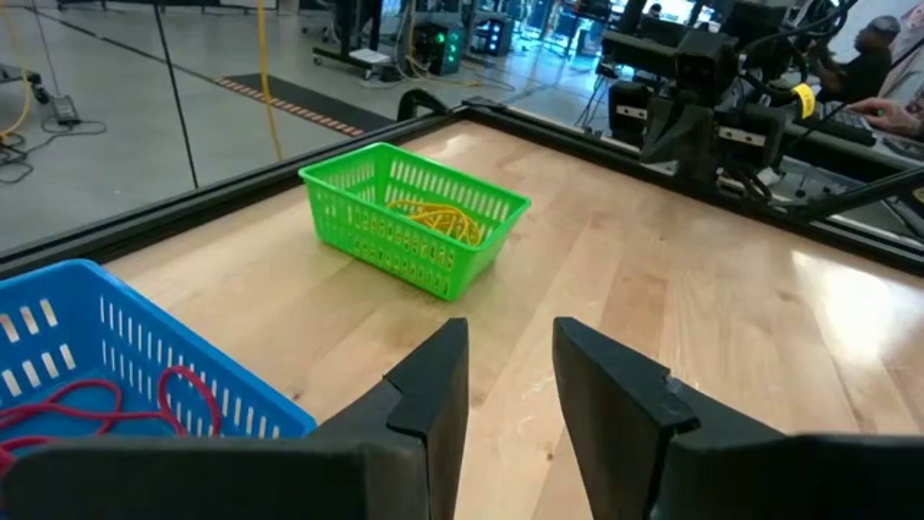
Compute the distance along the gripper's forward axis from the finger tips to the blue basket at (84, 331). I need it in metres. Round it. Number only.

0.10

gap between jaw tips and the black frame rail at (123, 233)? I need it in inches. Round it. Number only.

12

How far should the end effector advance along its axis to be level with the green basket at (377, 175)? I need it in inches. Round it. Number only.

13

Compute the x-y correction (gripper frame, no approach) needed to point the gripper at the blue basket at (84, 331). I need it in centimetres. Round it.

left by 19; down by 5

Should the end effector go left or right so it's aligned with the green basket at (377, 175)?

left

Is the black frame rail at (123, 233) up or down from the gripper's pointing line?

down

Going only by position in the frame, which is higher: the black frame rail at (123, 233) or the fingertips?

the black frame rail at (123, 233)

